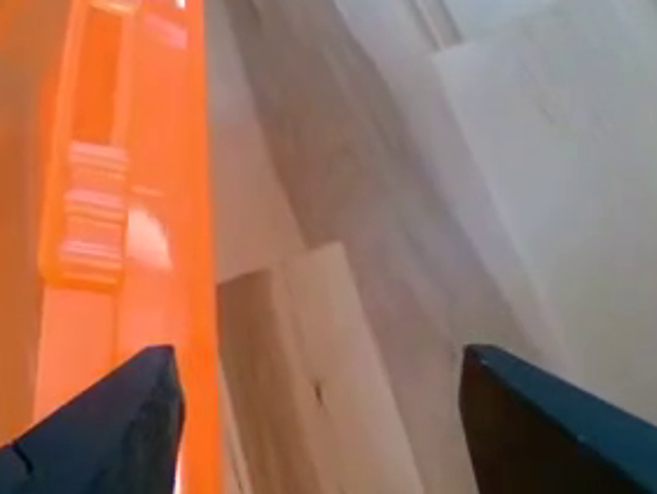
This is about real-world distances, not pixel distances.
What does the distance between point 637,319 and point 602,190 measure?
0.107 ft

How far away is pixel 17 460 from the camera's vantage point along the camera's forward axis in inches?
2.66

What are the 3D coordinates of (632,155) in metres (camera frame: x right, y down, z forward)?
(0.074, -0.022, 0.193)

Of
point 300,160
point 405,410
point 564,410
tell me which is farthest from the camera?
point 300,160

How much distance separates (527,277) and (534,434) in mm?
109

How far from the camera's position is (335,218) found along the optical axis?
0.206m

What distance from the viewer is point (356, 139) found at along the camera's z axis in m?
0.211

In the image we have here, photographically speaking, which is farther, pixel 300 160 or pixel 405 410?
pixel 300 160

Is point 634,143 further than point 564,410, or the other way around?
point 634,143

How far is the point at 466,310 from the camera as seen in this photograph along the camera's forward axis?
0.190 meters

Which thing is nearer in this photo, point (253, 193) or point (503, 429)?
point (503, 429)

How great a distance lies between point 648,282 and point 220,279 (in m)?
0.107

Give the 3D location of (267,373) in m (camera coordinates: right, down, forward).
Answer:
(-0.016, 0.033, 0.197)

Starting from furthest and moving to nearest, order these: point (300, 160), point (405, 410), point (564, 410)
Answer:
point (300, 160), point (405, 410), point (564, 410)

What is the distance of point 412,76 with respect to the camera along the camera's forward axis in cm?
21.3

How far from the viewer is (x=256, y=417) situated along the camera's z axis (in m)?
0.194

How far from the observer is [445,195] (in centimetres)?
20.0

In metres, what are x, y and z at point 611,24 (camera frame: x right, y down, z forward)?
(0.073, -0.058, 0.204)

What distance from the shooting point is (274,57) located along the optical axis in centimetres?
22.5

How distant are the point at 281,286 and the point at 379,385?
37 mm

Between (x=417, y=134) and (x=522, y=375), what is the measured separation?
120mm

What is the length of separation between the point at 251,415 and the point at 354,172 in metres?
0.071

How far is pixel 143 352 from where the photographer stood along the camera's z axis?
10.0 cm
